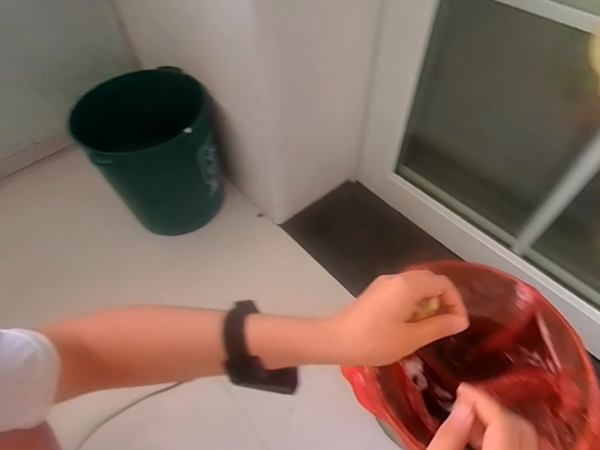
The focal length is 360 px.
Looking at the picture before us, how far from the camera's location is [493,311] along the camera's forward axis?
0.448 metres

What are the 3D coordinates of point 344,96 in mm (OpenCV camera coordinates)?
(89, -256, 723)

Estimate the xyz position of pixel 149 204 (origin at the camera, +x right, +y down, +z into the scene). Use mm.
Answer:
(-309, -43, 745)

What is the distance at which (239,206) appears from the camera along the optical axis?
845 mm

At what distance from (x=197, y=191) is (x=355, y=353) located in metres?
0.570

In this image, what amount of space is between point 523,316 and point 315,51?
0.529 meters

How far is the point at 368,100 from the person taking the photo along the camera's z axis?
730mm

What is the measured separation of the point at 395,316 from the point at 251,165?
542 mm

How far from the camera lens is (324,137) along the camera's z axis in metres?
0.770

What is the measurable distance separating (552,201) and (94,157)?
735mm

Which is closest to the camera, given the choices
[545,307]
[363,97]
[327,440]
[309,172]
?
[545,307]

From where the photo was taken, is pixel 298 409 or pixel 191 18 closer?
pixel 298 409

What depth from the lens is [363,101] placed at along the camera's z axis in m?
0.731

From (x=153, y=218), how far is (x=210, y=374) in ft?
1.693

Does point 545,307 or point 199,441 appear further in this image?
point 199,441

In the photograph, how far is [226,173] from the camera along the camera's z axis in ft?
2.597

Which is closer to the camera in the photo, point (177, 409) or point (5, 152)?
point (177, 409)

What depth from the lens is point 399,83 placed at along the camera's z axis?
0.709 meters

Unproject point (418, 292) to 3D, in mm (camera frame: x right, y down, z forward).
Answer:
(105, 60, 322)

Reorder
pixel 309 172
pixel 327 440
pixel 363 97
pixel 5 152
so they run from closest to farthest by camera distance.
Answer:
pixel 327 440, pixel 363 97, pixel 309 172, pixel 5 152

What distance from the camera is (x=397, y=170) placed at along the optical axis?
0.795 meters

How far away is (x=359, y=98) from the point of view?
72.9 centimetres

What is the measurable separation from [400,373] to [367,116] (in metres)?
0.516
